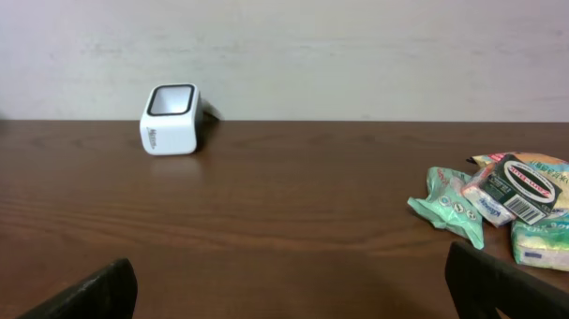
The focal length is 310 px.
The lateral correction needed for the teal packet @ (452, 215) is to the right.
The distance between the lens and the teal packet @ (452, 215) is 32.6 cm.
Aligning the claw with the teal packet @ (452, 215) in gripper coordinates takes 18.2 cm right and 11.2 cm down.
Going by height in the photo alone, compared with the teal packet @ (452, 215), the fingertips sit lower.
